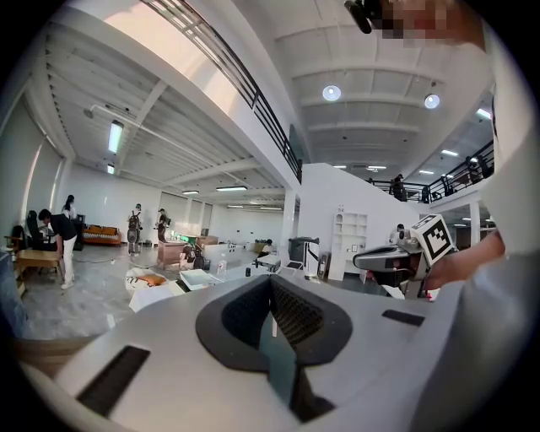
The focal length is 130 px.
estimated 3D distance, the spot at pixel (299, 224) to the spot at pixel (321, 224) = 0.75 meters.
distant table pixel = (173, 254)
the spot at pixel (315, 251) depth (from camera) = 2.73 meters.
